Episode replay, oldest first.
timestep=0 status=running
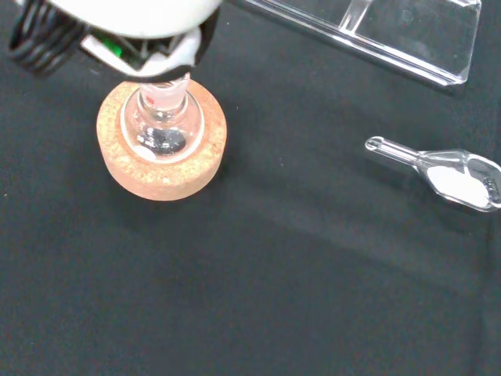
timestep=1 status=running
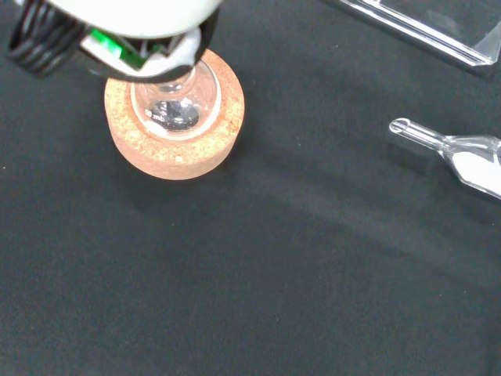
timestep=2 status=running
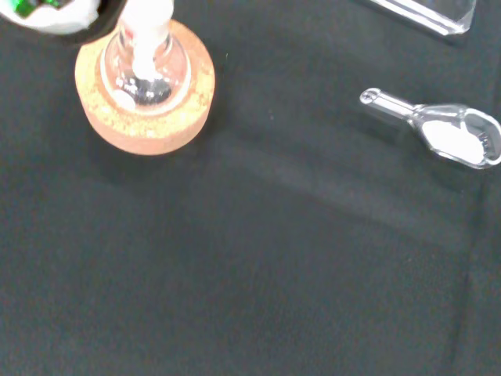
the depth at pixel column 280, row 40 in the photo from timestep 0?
The camera is 37.5 centimetres from pixel column 280, row 40 in the photo from timestep 0.
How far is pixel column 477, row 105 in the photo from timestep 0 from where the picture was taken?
38.8 centimetres.
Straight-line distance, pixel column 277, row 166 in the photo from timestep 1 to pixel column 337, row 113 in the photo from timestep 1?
About 6.0 centimetres apart.
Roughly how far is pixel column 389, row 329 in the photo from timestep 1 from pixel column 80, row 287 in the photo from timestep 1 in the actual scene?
Just about 18.1 centimetres.
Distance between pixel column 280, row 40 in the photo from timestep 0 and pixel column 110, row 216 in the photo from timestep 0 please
Approximately 18.9 centimetres.
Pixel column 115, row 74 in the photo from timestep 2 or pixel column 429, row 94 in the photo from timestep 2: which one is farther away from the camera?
pixel column 429, row 94 in the photo from timestep 2
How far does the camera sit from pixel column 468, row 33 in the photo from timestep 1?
37.4 centimetres from the camera.
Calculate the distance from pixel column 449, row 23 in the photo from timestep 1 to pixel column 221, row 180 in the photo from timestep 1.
It comes to 22.4 centimetres.
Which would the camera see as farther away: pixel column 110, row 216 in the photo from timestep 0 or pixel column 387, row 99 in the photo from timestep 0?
Pixel column 387, row 99 in the photo from timestep 0, it's more distant.
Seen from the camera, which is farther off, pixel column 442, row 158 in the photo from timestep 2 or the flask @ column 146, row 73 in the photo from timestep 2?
Pixel column 442, row 158 in the photo from timestep 2 is deeper.
